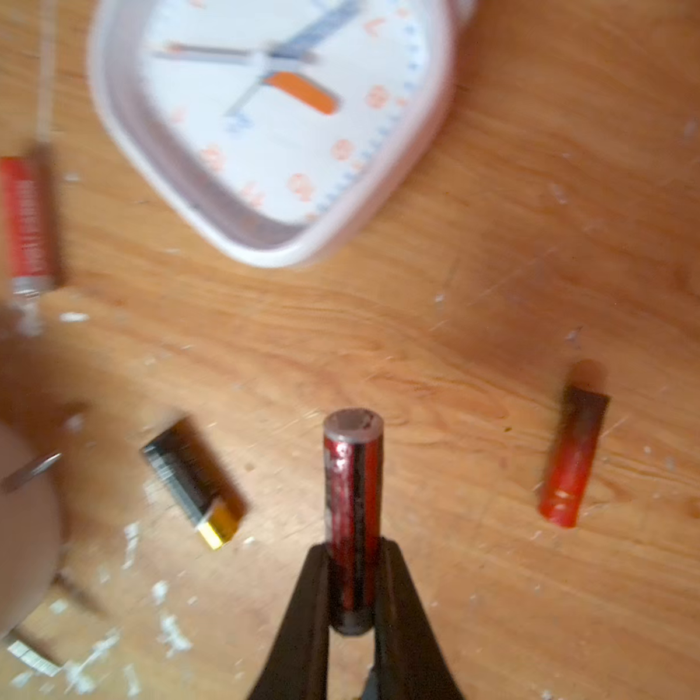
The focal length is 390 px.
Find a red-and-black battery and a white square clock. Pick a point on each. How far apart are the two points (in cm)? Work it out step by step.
Red-and-black battery: at (351, 485), depth ≈ 7.7 cm
White square clock: at (274, 121), depth ≈ 11.8 cm
Offset across the image ≈ 9.1 cm
Depth offset = 11.8 − 7.7 = 4.1 cm
Total distance = √(offset across the image² + depth offset²) = √(9.1² + 4.1²) = 10.0 cm
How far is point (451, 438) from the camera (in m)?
0.156
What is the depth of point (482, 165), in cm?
14.3
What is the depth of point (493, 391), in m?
0.152
